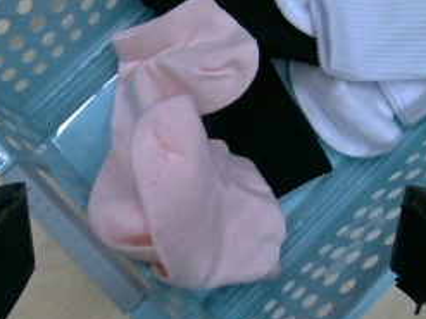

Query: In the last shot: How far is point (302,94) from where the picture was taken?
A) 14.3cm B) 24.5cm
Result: B
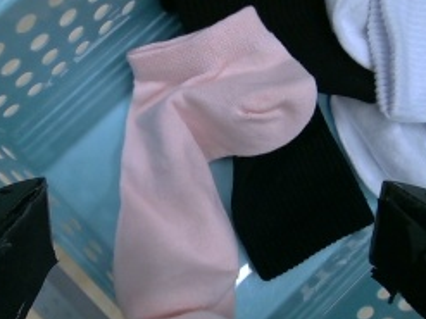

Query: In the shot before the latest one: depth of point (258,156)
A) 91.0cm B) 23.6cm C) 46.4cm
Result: B
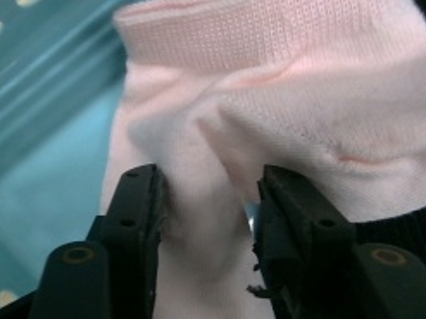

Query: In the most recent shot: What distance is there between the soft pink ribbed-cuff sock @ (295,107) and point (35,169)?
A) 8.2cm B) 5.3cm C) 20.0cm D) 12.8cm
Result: A
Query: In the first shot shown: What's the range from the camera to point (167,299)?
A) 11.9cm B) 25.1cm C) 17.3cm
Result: C
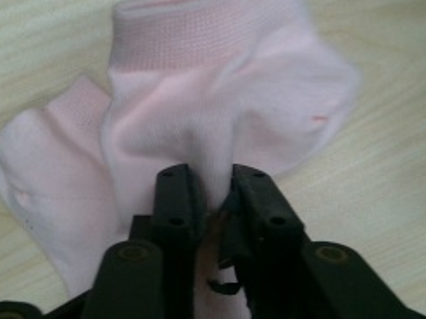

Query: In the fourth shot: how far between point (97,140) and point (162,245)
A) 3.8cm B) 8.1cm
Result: B
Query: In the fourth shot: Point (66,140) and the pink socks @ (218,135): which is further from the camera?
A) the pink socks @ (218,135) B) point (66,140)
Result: B
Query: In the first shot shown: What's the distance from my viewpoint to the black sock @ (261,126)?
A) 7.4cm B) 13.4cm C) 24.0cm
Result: C
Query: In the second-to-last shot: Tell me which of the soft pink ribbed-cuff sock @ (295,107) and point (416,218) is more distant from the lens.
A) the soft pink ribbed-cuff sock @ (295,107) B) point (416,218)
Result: B
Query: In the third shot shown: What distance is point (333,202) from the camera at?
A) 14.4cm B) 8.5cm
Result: B
